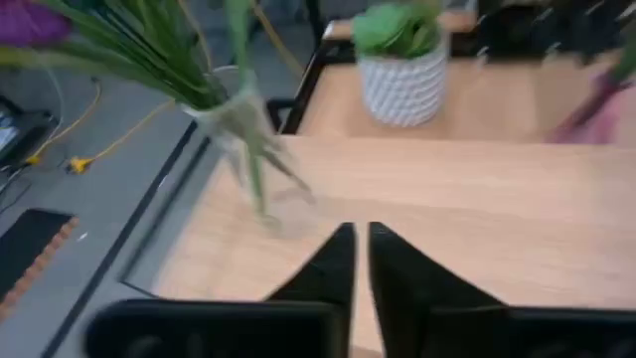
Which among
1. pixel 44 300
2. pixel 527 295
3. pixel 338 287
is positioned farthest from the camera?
pixel 44 300

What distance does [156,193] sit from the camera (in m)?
1.886

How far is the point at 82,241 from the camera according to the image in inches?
68.95

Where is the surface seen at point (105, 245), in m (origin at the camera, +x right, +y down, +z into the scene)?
(-1.151, 0.339, 1.704)

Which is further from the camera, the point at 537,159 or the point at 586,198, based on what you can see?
the point at 537,159

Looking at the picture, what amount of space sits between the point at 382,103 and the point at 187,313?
50.2 cm

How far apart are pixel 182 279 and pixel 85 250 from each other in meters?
1.841

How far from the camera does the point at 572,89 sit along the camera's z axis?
1.678 feet

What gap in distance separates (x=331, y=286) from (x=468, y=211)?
0.775 feet

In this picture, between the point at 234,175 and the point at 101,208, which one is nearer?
the point at 234,175

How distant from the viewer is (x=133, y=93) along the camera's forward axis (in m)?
2.608

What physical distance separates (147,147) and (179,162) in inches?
12.59

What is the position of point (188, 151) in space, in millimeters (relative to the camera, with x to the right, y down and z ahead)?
(-854, -194, 2064)

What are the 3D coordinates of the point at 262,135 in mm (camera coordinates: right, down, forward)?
(-40, -31, 220)

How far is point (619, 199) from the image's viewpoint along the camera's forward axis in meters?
0.242

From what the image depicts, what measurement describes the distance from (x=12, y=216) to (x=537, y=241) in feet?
9.048

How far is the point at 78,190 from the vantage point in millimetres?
2022

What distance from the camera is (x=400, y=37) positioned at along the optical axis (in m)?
0.441

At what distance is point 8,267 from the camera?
1.743 meters

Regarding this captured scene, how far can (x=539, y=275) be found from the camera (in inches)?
8.82

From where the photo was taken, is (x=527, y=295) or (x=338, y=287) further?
(x=527, y=295)

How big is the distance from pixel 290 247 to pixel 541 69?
0.551 metres

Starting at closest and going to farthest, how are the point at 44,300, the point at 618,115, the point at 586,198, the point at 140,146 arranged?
the point at 586,198, the point at 618,115, the point at 44,300, the point at 140,146
